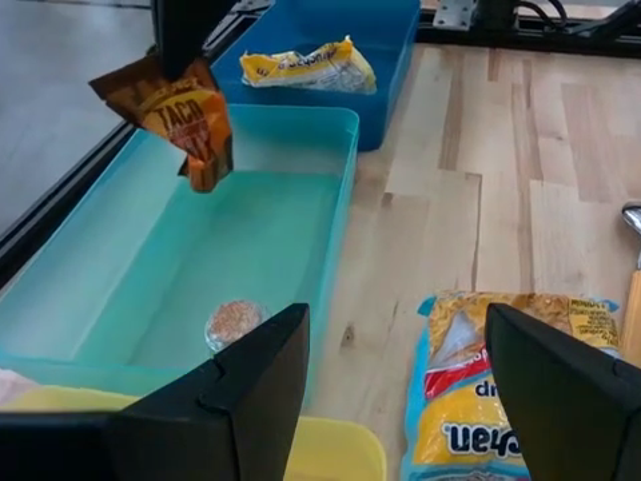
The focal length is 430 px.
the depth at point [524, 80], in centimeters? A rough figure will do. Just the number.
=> 52
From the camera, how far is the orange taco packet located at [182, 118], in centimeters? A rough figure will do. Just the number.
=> 34
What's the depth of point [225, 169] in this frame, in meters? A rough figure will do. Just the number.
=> 0.38
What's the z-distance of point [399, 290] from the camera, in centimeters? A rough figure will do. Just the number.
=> 32
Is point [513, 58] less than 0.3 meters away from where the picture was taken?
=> No
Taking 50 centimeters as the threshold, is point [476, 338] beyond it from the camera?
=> No
